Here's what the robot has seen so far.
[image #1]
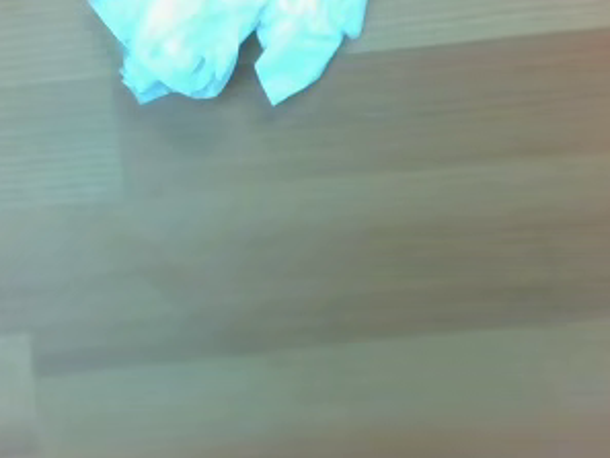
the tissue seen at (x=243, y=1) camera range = 0.41 meters
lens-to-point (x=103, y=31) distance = 0.42 meters
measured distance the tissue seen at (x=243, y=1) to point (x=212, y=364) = 0.13 meters
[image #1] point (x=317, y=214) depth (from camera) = 0.43 meters
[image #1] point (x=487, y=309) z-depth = 0.43 meters
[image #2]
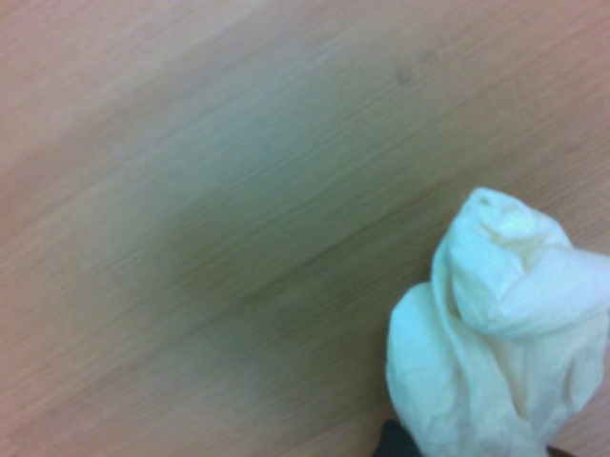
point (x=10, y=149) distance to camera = 0.11 meters
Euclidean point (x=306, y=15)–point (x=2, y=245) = 0.08 meters
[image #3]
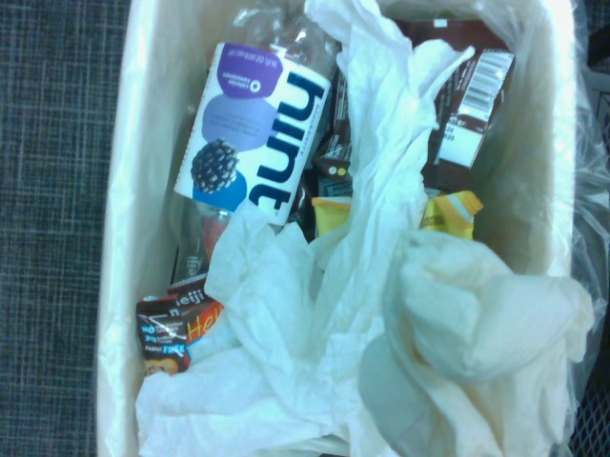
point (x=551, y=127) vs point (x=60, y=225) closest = point (x=551, y=127)
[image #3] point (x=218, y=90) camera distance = 0.32 meters
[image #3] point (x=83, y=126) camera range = 0.67 meters
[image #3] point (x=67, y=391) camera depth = 0.68 meters
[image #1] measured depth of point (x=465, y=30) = 0.43 meters
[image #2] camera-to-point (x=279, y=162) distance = 0.11 meters
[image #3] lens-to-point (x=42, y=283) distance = 0.67 meters
